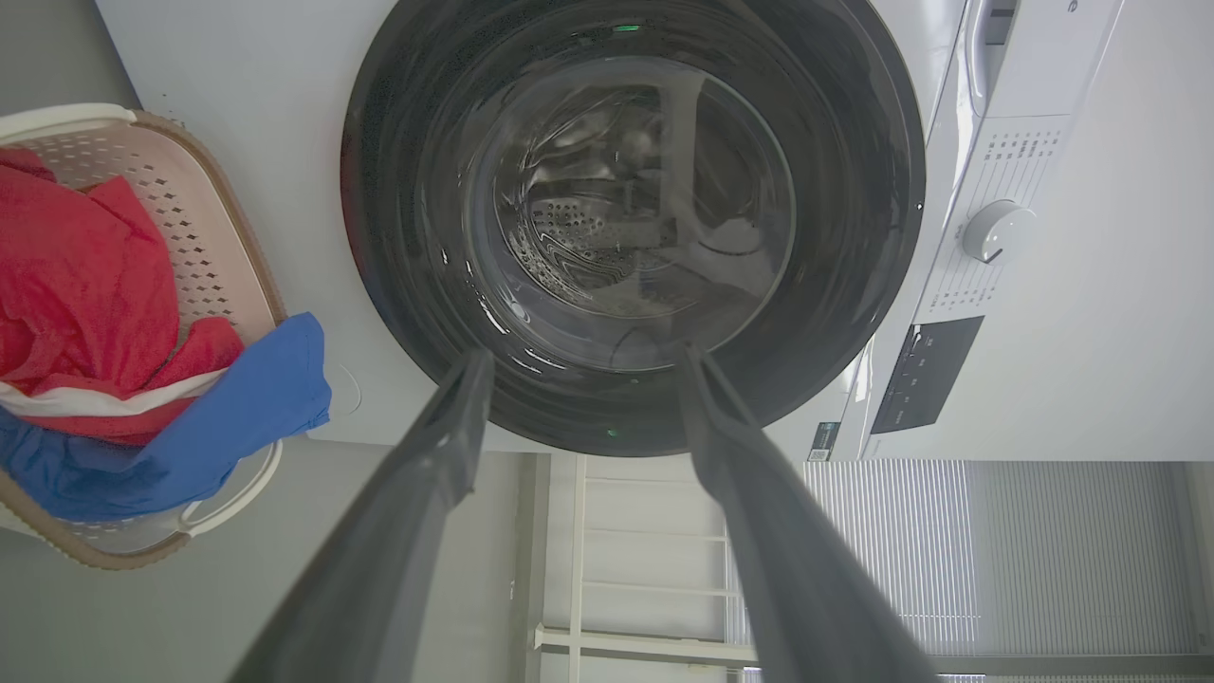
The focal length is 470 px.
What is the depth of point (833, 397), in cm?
51.9
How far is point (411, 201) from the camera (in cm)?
40.8
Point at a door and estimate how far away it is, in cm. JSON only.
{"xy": [399, 190], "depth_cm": 40.1}
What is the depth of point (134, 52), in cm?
39.1
